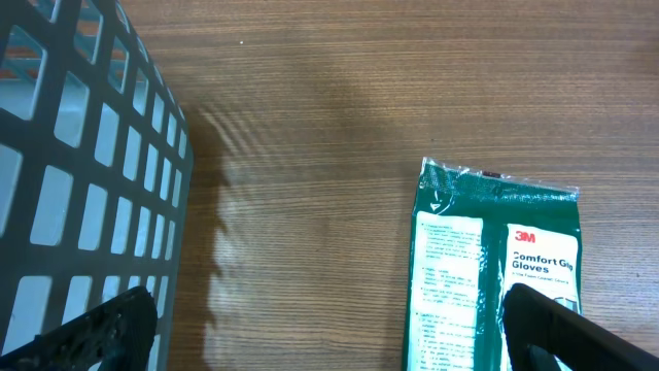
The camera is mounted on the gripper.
Prompt: How far do I need to slide sideways to line up with the package? (Unit: cm)
Response: right 13 centimeters

Prompt: With 7.6 centimeters more along my pointing direction, would I still be short of the package? (yes/no)
Response: yes

